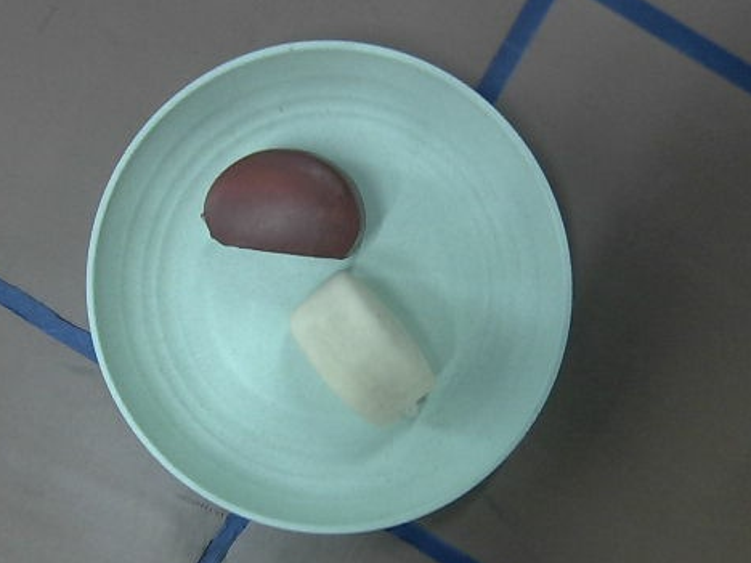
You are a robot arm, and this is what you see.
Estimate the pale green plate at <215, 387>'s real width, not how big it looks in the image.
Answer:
19.8 cm.
